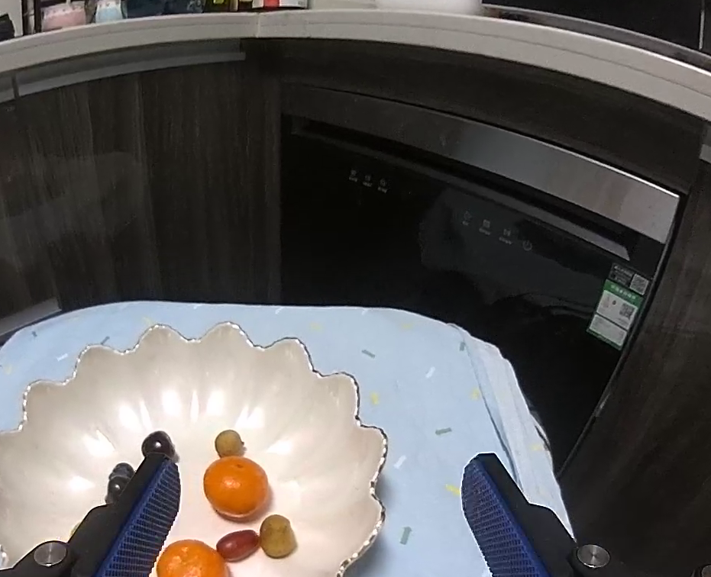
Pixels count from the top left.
quick q: the red grape at [237, 543] under 16 cm from the cam?
no
How much distance lies between pixel [470, 180] and pixel [180, 413], point to point? (Unit: cm)
39.6
distance from camera to the black door at [474, 231]? (Unit: cm)
53.5
what is distance of pixel [87, 375] to the camera
(Unit: cm)
34.0
What's the camera's distance to pixel [470, 180]? (Unit: cm)
52.6
between pixel [180, 413] and pixel [305, 547] which is further from camera
pixel [180, 413]
From where this photo was taken, how far away is pixel [583, 569]? (Unit: cm)
6.7
